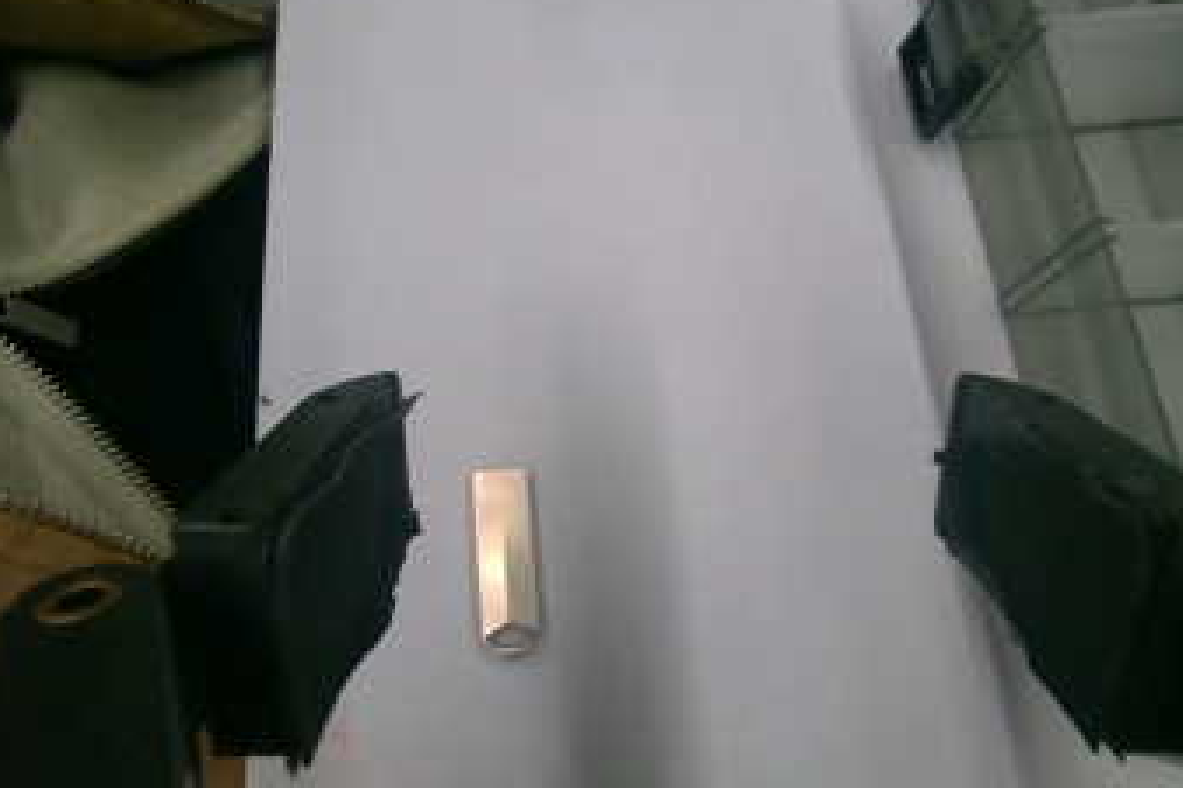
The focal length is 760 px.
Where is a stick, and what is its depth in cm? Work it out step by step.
Position in the image: (505, 562)
Edge pixels: (499, 469), (512, 654)
Apparent size = √((512 - 499)² + (654 - 469)²) = 185 px
True size ≈ 3.9 cm
Distance = focal length · true size / apparent size = 760 · 3.9 / 185 = 16.0 cm
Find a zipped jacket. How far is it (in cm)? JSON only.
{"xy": [26, 211], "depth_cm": 21.9}
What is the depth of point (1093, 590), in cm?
7.0
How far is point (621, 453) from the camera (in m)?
0.170
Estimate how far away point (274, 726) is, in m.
0.068
